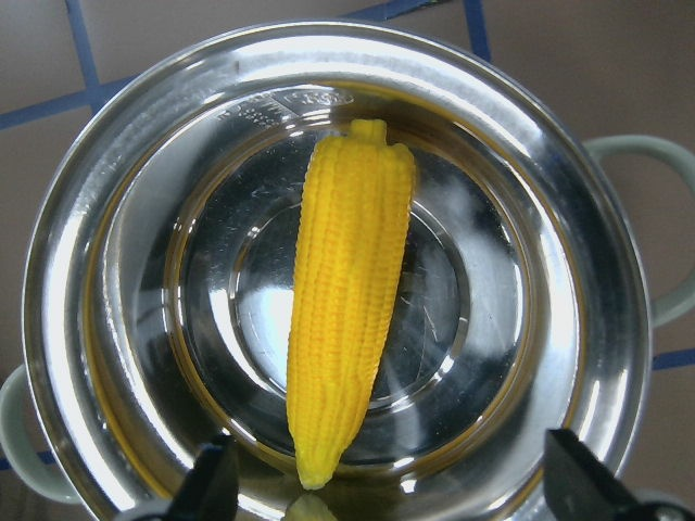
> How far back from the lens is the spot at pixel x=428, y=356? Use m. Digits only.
0.285
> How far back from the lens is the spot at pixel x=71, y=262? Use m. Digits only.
0.213
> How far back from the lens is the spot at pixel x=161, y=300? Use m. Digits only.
0.275
